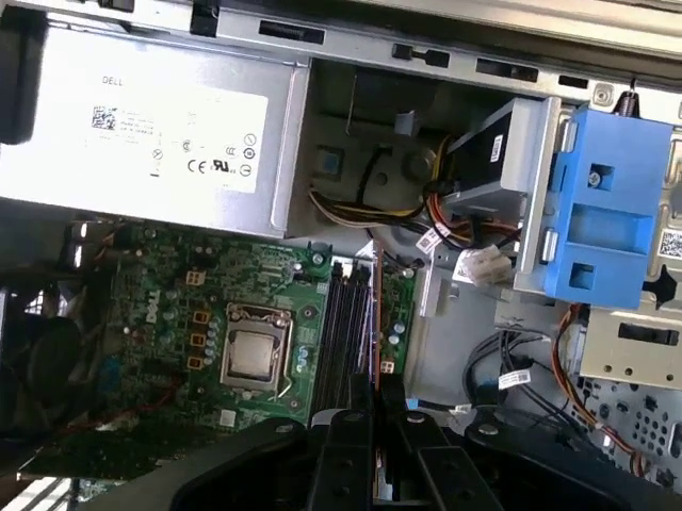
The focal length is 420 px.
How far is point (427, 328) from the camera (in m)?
0.355
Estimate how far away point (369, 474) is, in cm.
8.4
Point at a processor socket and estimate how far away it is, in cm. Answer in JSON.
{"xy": [259, 330], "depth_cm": 33.1}
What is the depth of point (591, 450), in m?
0.312
